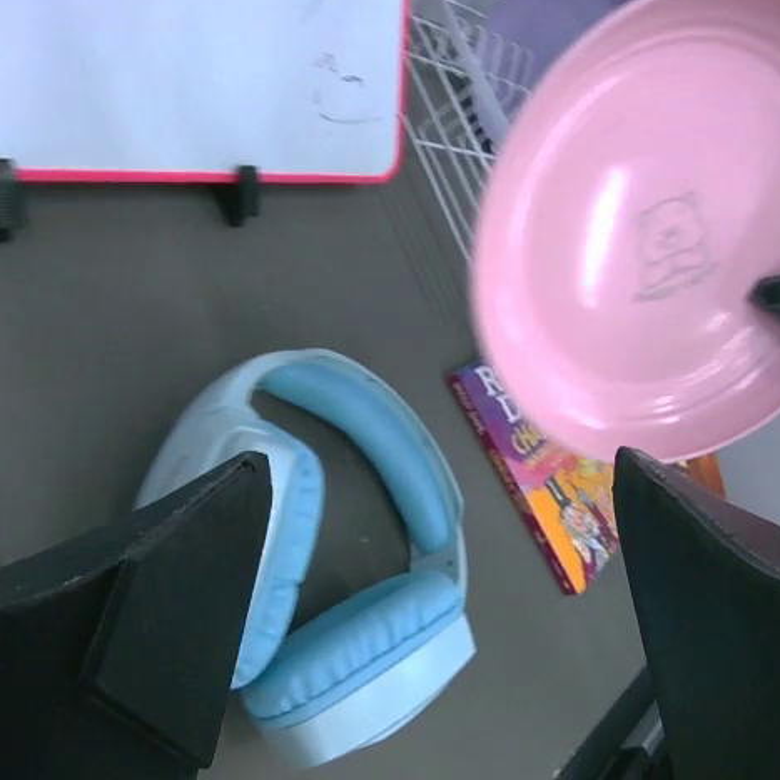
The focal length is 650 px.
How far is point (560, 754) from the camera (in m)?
0.44
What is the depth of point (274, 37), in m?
0.40
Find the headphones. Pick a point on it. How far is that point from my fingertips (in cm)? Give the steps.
Where the fingertips would meet: at (438, 464), depth ≈ 14.9 cm
Headphones: at (440, 480), depth ≈ 40.9 cm
Ahead = object depth - fingertip depth = 40.9 - 14.9 = 26.0 cm
Right of the fingertips ≈ 0.3 cm
Down from the fingertips ≈ 4.3 cm
Straight-line distance = √(ahead² + right² + down²) = √(26.0² + 0.3² + 4.3²) = 26.4 cm
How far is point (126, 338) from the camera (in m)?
0.34
